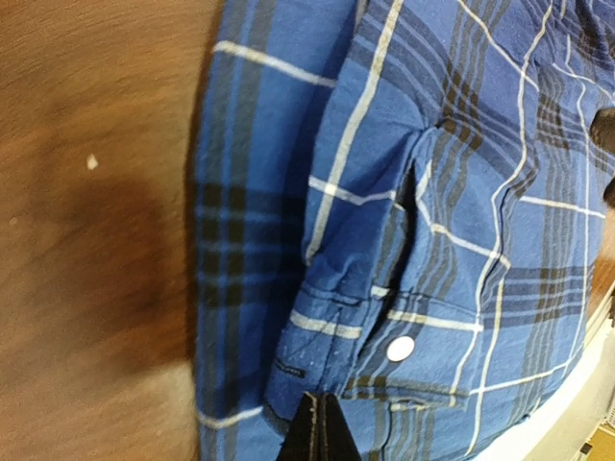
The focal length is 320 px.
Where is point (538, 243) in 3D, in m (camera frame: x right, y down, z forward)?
(0.143, 0.002, 0.175)

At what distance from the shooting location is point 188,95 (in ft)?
0.331

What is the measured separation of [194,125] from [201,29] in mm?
38

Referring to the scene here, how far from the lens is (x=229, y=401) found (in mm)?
112

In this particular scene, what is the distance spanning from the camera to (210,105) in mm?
100

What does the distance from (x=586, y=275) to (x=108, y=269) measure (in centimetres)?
30.9

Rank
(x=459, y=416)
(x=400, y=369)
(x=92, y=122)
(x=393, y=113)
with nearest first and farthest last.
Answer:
(x=92, y=122) → (x=393, y=113) → (x=400, y=369) → (x=459, y=416)

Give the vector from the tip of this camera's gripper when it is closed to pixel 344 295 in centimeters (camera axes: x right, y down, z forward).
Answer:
(0.8, -3.5, 1.1)

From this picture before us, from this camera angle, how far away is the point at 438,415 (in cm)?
16.1

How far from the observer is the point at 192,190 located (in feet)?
0.351

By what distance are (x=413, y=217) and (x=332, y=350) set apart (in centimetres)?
5.9

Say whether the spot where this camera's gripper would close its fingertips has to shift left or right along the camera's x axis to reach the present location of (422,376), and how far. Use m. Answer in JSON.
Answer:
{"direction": "right", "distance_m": 0.051}

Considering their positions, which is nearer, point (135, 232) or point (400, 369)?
point (135, 232)

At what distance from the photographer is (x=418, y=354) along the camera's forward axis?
0.454 ft

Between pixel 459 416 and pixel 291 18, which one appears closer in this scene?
pixel 291 18

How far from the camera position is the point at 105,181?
9.4 centimetres

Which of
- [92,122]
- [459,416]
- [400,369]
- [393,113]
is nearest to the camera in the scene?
[92,122]

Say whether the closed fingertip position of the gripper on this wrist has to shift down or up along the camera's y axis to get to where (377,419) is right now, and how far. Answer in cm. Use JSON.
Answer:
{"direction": "down", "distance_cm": 3.5}

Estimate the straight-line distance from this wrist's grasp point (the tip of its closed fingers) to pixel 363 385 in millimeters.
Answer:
47

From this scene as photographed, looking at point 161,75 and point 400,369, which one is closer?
point 161,75

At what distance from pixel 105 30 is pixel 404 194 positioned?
13.1 centimetres

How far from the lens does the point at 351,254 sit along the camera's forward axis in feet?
0.340

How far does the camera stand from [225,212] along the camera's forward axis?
107 millimetres

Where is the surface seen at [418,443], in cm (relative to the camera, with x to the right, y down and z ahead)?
(6.0, 11.8, 15.6)

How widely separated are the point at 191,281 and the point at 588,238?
278 millimetres

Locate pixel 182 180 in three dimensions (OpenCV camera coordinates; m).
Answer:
(-0.047, -0.021, 0.105)

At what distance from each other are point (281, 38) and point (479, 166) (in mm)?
109
